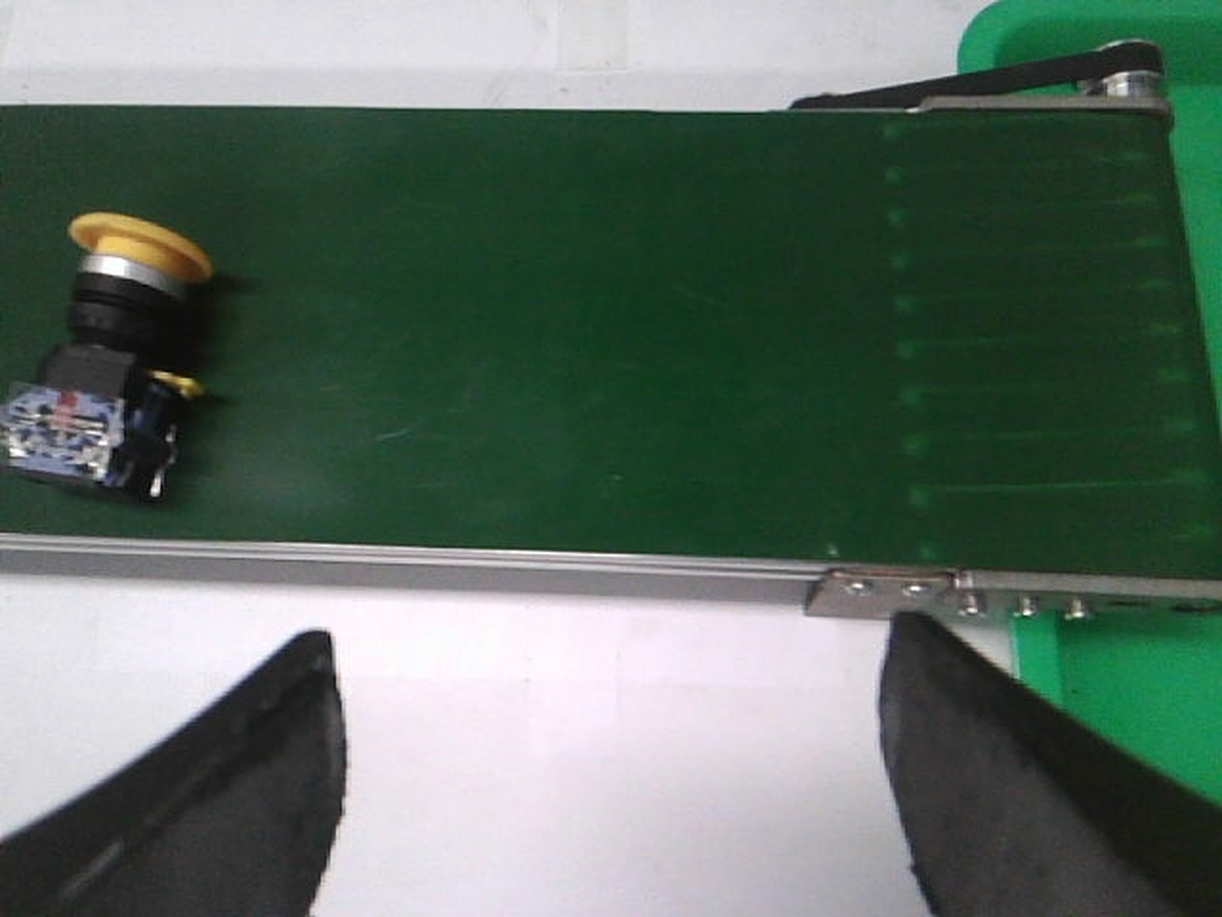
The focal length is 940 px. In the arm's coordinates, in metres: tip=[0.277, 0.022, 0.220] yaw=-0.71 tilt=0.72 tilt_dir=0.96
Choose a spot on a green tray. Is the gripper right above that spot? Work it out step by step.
Green tray: pixel (1138, 677)
Where the gripper would land: (680, 755)
Offset right in the image ≈ 0.149 m
Offset up in the image ≈ 0.021 m
Image right, in the arm's axes = (cos(yaw), sin(yaw)) = (cos(-0.71), sin(-0.71)) = (0.758, -0.652)
Image up, in the arm's axes = (-sin(yaw), cos(yaw)) = (0.652, 0.758)
Move = offset right · image right + offset up · image up = 0.149 · (0.758, -0.652) + 0.021 · (0.652, 0.758) = (0.127, -0.081) m
Target = tip + move = (0.277, 0.022) + (0.127, -0.081) = (0.404, -0.059) m
Distance to move = √(0.127² + (-0.081)²) = 0.151 m
Lined up (within 0.02 m)? 0.151 ≥ 0.02, so no
